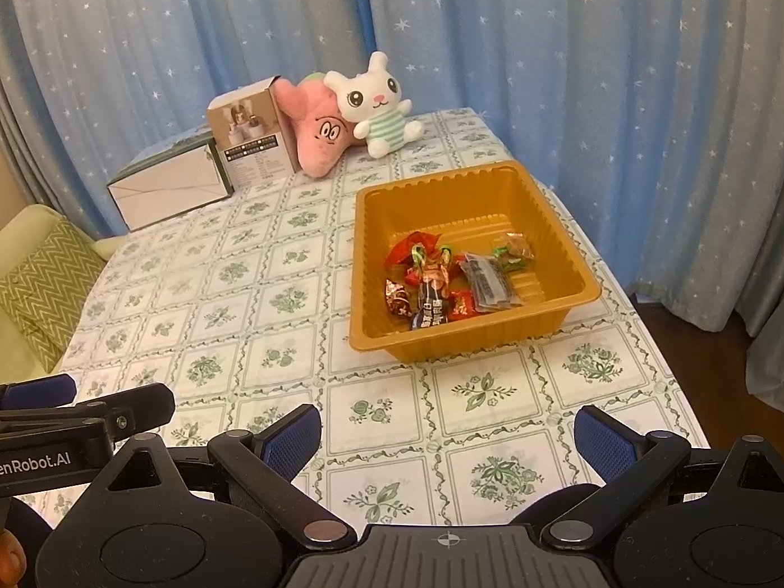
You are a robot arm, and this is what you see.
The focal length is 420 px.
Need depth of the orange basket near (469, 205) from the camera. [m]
Looks like 0.535 m.
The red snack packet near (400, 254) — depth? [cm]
Its depth is about 45.9 cm.
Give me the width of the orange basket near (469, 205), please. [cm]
Best guess: 21.4 cm.
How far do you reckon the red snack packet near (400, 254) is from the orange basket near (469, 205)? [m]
Estimated: 0.133 m.
